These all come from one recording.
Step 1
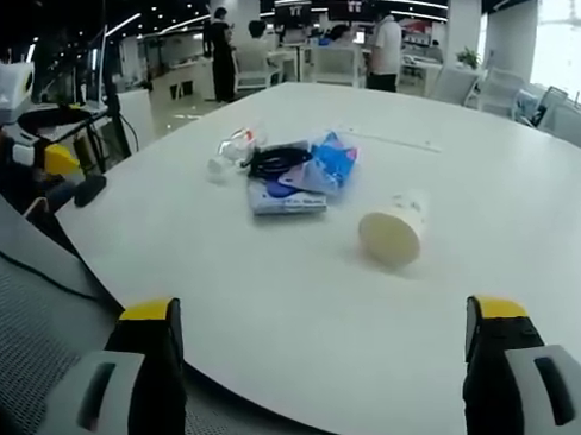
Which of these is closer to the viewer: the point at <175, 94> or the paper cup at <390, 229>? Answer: The paper cup at <390, 229>.
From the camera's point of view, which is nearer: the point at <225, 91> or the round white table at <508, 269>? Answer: The round white table at <508, 269>.
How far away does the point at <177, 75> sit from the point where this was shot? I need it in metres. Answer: 4.528 metres.
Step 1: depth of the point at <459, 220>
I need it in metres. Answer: 0.318 metres.
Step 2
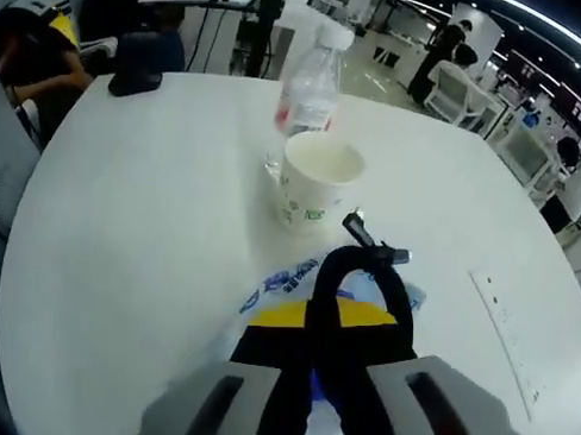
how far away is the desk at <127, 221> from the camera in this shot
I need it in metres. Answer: 0.208 metres.
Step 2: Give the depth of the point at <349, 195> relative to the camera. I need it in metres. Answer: 0.313 metres.
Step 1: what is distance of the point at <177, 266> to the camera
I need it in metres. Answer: 0.295 metres.
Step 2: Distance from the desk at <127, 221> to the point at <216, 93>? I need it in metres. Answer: 0.276 metres.
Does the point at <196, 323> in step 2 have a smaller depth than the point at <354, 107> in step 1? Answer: Yes.
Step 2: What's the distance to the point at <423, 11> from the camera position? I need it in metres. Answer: 3.616 metres.
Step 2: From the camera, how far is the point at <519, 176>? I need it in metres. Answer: 1.396 metres.
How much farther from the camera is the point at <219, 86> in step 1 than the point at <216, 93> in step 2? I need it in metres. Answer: 3.121 metres.
